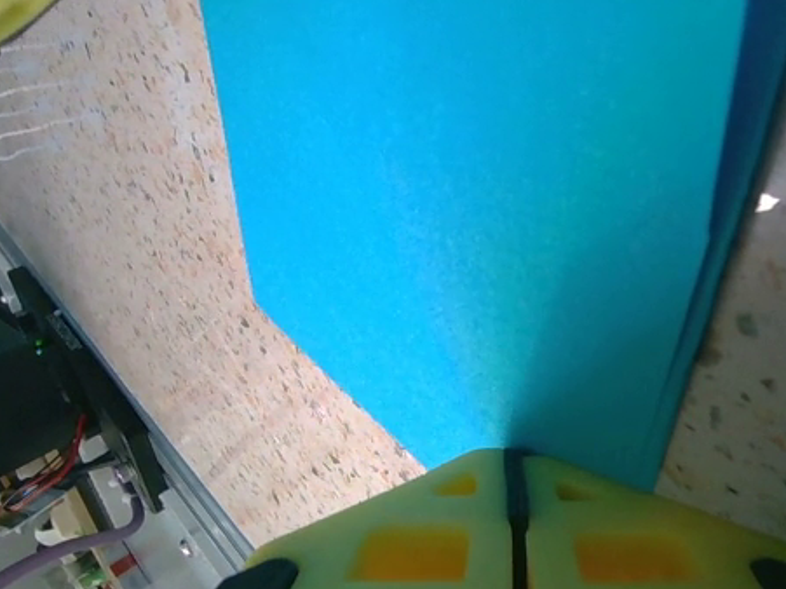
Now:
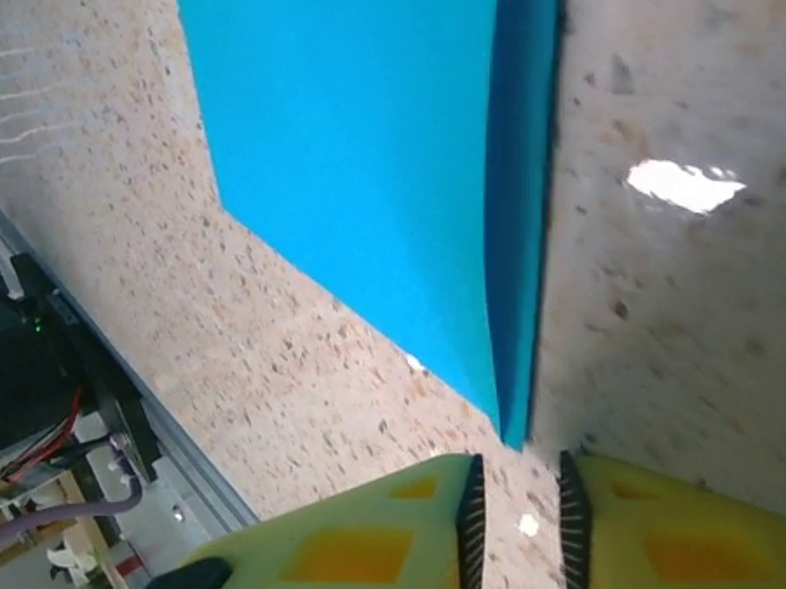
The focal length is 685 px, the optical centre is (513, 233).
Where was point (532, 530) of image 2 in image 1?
out of view
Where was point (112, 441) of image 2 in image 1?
[116, 467]
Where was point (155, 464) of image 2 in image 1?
[162, 496]
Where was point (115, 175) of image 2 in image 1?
[137, 242]
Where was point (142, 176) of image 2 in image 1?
[170, 256]
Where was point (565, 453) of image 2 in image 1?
on the gripper
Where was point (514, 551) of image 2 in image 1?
out of view
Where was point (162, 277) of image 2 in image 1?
[186, 347]
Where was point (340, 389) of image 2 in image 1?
hidden
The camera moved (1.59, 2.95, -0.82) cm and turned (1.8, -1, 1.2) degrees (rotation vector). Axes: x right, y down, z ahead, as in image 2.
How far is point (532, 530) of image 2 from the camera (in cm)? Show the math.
Same point in image 1: out of view, so can't triangulate
Depth by eye ≈ 10.8 cm
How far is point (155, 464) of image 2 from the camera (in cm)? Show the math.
Same point in image 1: (162, 496)
Lens distortion: small
Without the rotation = (162, 496) rotated by (-1.8, 1, -1.2) degrees = (178, 526)
Parallax in y = 526 - 464 = 62 px
Pixels from centre = 526 - 233 = 293 px
Depth = (focal length · move down - pixels from centre · move ahead) / parallax = (685 · 2.95 - 293 · (-0.82)) / 62 = (2020.75 - (-240.26)) / 62 = 2261.01 / 62 = 36.5 cm
